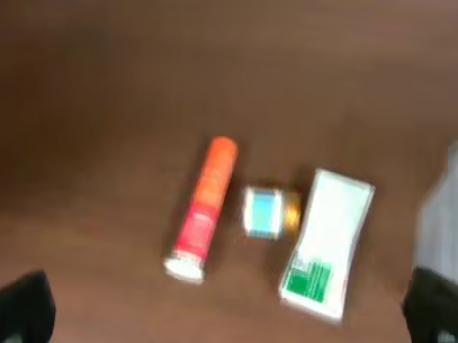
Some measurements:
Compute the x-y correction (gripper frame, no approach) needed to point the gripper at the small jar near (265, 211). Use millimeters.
Right: 29 millimeters, then down: 113 millimeters.
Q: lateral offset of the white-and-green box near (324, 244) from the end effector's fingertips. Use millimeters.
Right: 79 millimeters.
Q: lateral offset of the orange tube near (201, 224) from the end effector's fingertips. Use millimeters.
Left: 28 millimeters.
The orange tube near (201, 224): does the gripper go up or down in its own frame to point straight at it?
Down.
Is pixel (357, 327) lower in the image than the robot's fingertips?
Yes.
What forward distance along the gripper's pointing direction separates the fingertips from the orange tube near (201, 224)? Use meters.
0.204 meters.
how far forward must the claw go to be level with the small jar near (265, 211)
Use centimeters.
20.1 centimeters.
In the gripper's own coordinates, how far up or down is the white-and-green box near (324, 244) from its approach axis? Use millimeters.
Down: 133 millimeters.
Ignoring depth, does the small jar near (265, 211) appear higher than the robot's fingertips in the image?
Yes.
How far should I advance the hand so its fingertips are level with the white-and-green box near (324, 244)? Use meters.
0.180 meters.
